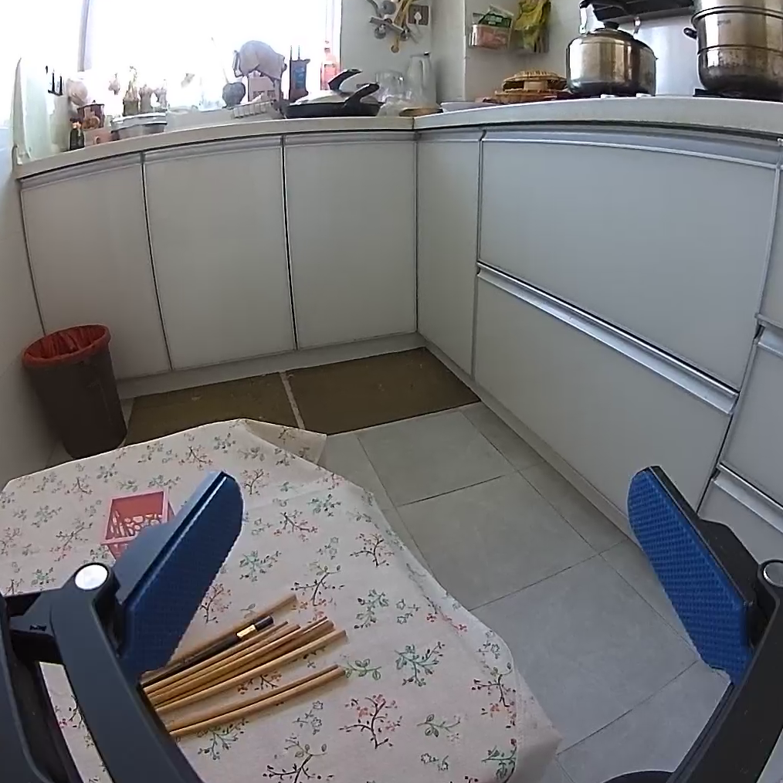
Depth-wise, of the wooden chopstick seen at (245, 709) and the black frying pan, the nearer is the wooden chopstick.
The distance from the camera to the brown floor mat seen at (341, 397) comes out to 136.1 cm.
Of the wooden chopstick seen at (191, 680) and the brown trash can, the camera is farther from the brown trash can.
